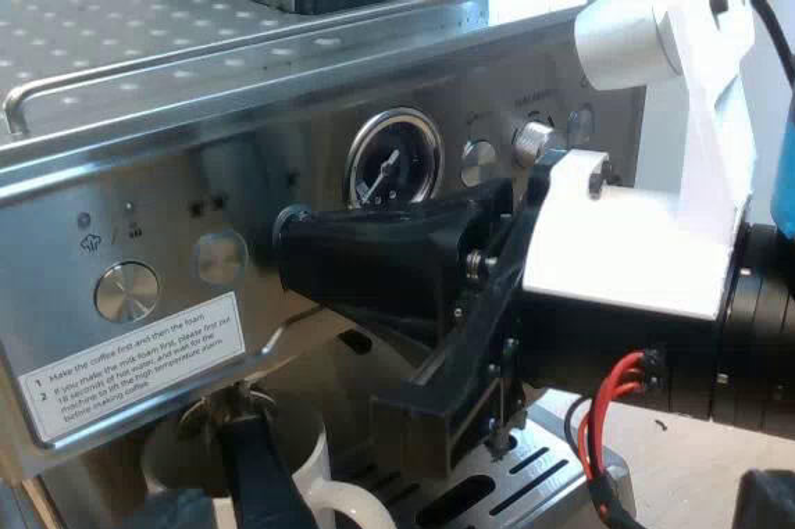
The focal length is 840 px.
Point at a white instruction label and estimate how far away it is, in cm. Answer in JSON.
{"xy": [100, 381], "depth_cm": 25.7}
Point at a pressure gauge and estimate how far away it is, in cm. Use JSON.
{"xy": [394, 165], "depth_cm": 30.6}
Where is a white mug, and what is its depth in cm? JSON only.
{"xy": [181, 457], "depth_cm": 37.0}
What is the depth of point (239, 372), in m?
0.29
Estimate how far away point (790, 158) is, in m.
0.19
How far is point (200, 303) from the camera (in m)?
0.27
